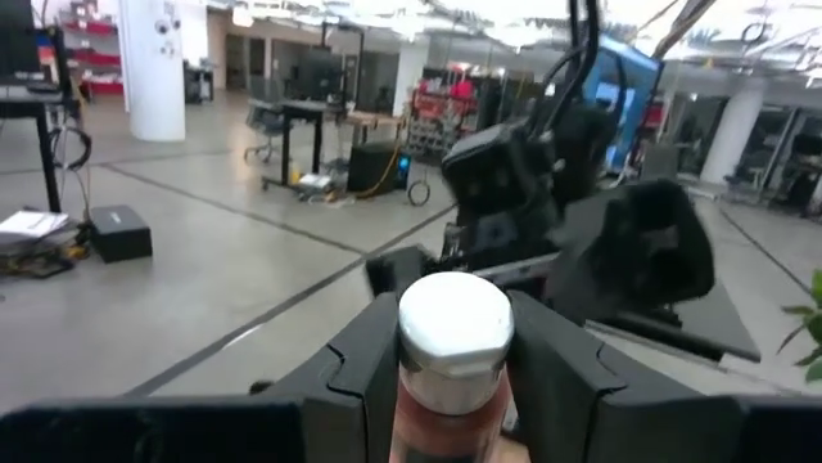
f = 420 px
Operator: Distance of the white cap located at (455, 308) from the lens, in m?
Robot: About 0.095 m from the camera.
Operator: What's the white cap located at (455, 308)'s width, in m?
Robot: That'd be about 0.024 m.
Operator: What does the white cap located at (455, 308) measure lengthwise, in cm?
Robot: That's around 3.5 cm.
